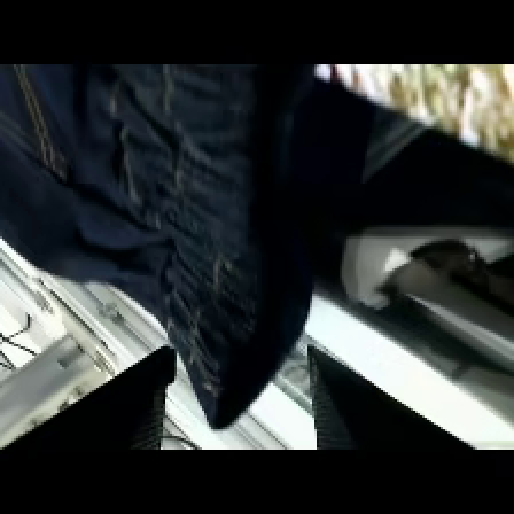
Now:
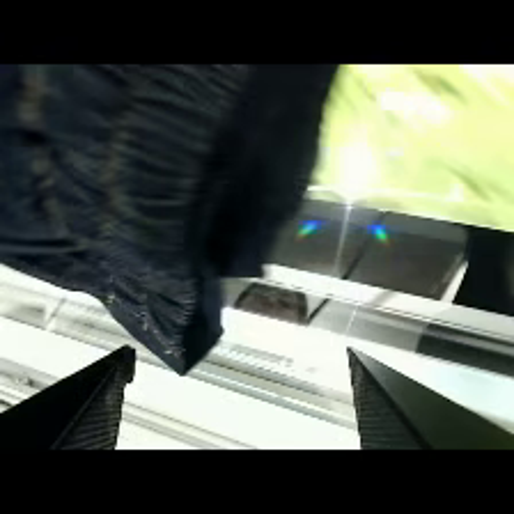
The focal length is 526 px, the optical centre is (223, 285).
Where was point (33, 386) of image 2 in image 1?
[121, 322]
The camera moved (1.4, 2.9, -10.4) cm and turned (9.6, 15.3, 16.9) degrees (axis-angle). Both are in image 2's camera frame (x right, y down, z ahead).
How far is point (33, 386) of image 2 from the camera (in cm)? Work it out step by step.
Match in image 1: (121, 322)
Lens distortion: small
With the camera's turn undone = (121, 322) rotated by (-9.6, -15.3, -16.9) degrees = (-9, 474)
Disparity in y = 474 - 386 = 88 px
Pixels from centre = 474 - 285 = 189 px
Depth = (focal length * move down - pixels from centre * move ahead) / disparity = (526 * 2.9 - 189 * (-10.4)) / 88 = (1525.4 - (-1965.6)) / 88 = 3491 / 88 = 39.7 cm
